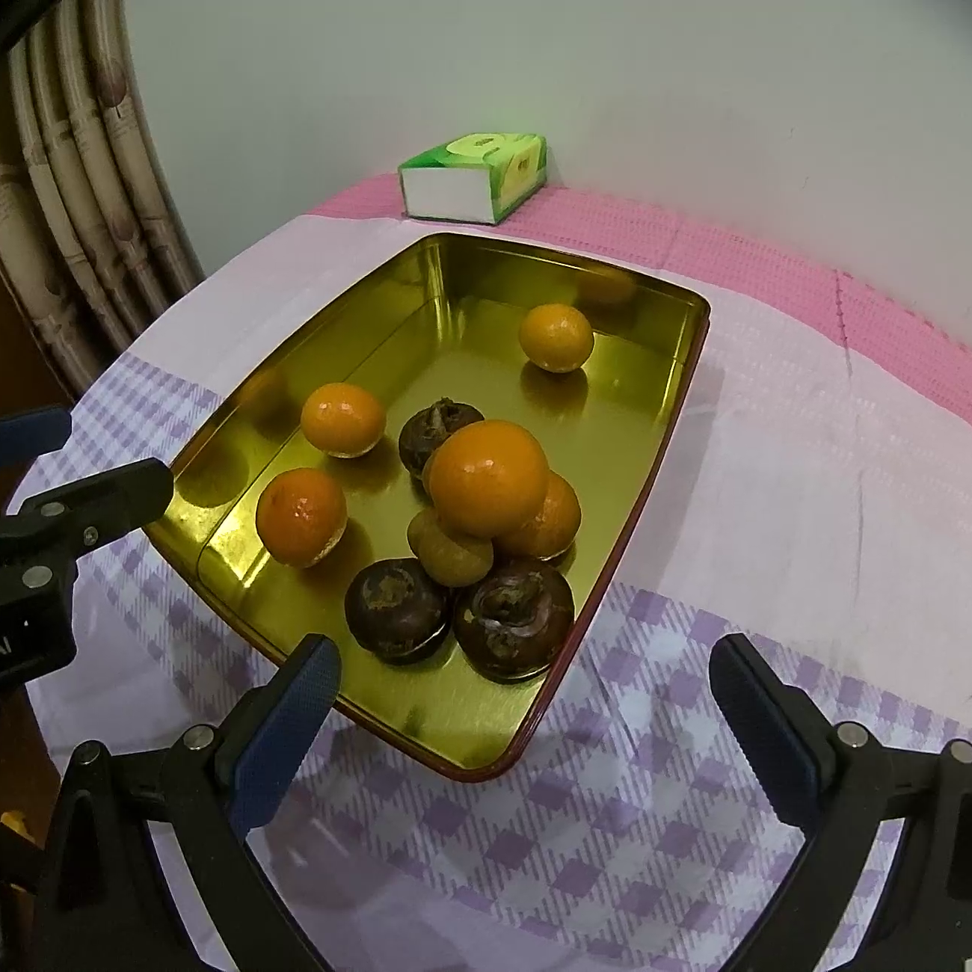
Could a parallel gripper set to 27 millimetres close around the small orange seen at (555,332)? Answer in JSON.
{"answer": false}
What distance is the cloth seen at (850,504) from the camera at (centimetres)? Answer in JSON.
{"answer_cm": 19.8}
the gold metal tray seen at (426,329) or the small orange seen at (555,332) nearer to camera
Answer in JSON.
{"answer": "small orange"}
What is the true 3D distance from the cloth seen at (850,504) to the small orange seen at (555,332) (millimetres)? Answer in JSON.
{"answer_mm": 178}
